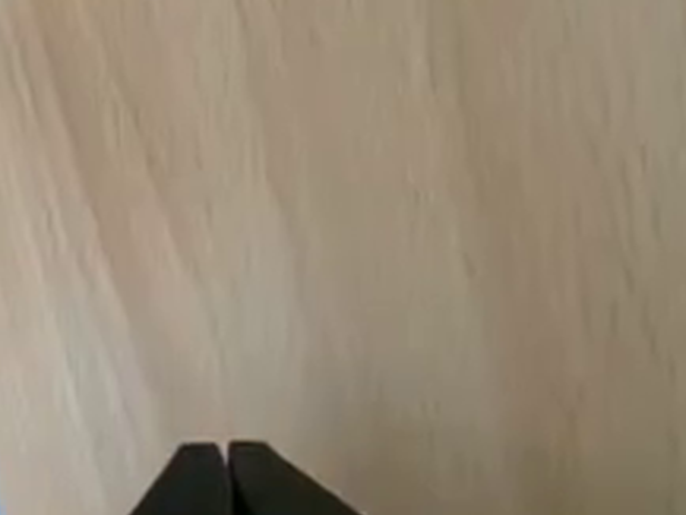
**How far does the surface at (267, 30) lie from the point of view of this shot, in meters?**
~0.163 meters.

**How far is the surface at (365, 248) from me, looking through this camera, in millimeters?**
~159 millimeters.

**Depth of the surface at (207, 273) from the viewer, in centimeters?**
~17.3 centimeters.

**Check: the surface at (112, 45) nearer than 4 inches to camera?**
Nope.

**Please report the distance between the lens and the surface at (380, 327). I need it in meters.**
~0.159 meters.

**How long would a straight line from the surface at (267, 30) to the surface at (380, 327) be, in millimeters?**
~50 millimeters.

